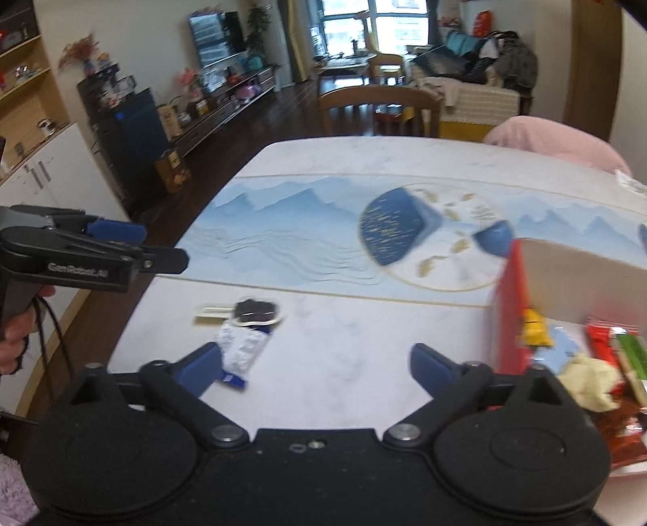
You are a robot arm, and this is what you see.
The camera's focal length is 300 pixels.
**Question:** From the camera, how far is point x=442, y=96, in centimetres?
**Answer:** Approx. 155.3 centimetres.

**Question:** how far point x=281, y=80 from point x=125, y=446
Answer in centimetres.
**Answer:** Approx. 493.3 centimetres.

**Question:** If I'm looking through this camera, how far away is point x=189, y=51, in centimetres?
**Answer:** Approx. 241.7 centimetres.

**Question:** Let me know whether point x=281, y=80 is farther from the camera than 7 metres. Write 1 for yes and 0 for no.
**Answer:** 0

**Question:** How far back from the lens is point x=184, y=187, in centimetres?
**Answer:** Approx. 221.1 centimetres.

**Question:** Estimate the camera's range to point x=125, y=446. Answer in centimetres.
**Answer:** Approx. 4.4 centimetres.

